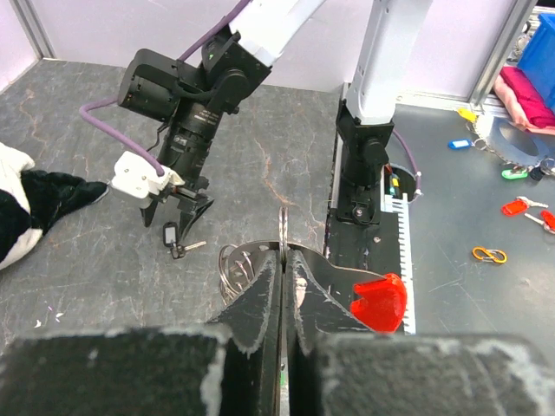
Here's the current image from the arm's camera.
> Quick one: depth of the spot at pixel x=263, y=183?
25.6 inches.
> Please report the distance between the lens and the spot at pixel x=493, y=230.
23.4 inches.
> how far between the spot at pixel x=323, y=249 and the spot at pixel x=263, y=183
6.5 inches.
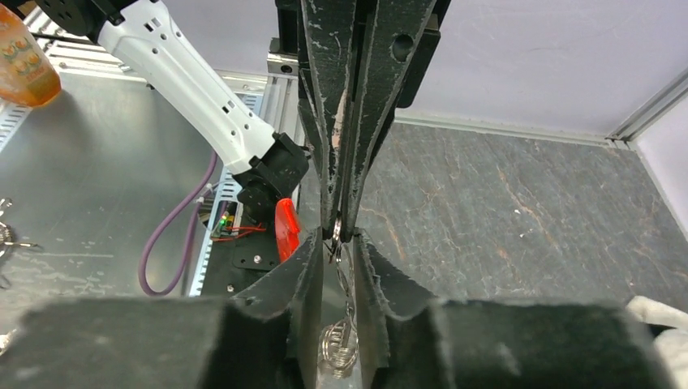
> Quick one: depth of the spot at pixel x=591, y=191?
26.1 inches.
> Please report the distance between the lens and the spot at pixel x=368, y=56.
4.9 inches.
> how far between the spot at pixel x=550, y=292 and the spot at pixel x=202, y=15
28.9 inches.
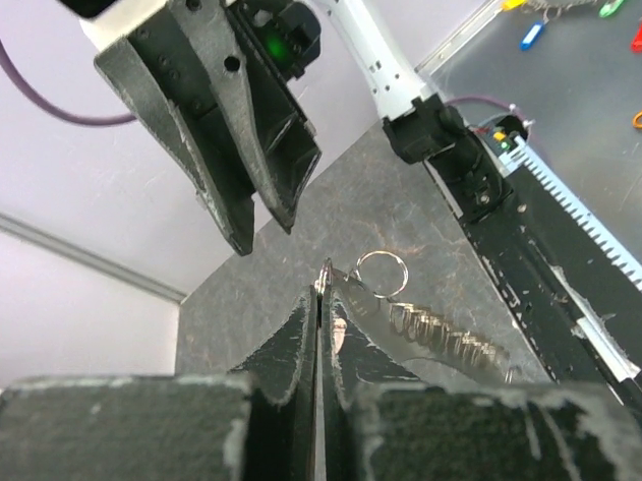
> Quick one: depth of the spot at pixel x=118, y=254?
41.5 inches.
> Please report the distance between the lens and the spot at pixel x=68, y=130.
32.9 inches.
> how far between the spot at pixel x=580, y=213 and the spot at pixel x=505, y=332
6.2 inches.
